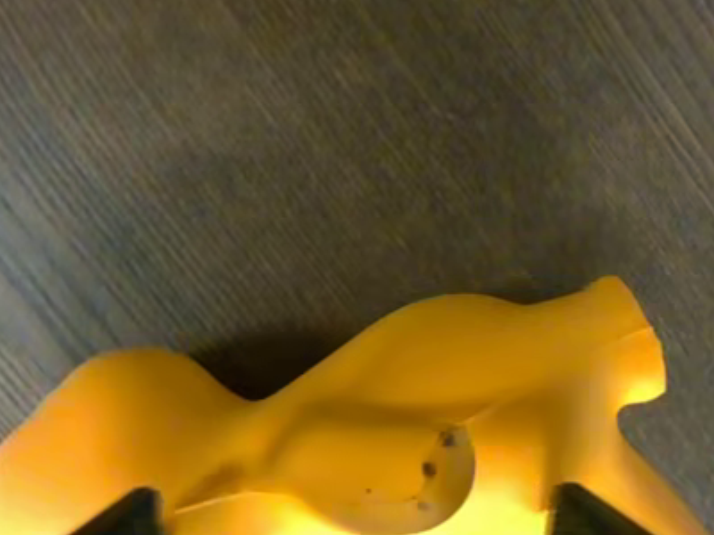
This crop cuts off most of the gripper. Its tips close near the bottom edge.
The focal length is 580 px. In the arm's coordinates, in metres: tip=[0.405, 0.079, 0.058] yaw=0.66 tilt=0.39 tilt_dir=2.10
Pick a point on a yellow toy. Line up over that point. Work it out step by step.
Yellow toy: at (350, 487)
Spot straight below the gripper: (355, 516)
Error right in the picture ≈ -0.001 m
Error up in the picture ≈ 0.007 m
Picture right, in the arm's axes = (cos(yaw), sin(yaw)) = (cos(0.66), sin(0.66)) = (0.790, 0.613)
Picture up, in the arm's axes = (-sin(yaw), cos(yaw)) = (-0.613, 0.790)
Move = error right · picture right + error up · picture up = -0.001 · (0.790, 0.613) + 0.007 · (-0.613, 0.790) = (-0.005, 0.005) m
Target = tip + move = (0.405, 0.079) + (-0.005, 0.005) = (0.400, 0.084) m
Length of the move = √((-0.005)² + 0.005²) = 0.007 m
Lined up before the move (within 0.02 m)? 0.007 < 0.02, so yes
